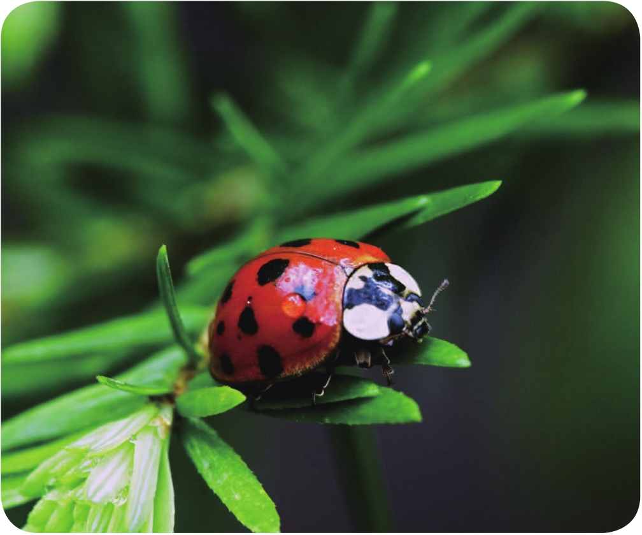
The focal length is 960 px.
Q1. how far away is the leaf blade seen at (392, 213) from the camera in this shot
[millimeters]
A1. 29 millimeters

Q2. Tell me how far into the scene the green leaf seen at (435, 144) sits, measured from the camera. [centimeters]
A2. 3.4 centimeters

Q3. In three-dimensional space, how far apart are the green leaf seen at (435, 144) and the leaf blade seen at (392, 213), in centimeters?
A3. 0.6 centimeters

